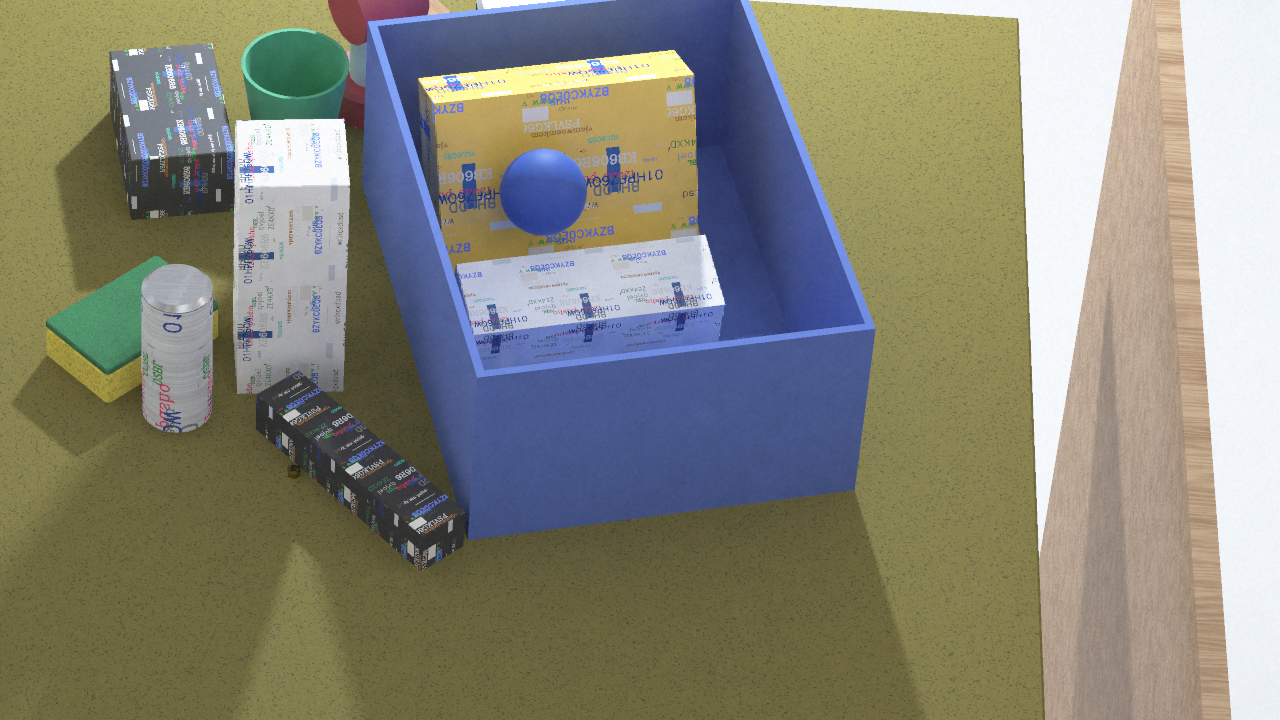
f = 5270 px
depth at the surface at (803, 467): 3.96 m.
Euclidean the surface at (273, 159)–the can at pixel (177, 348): 0.16 m.
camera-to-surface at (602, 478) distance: 3.92 m.
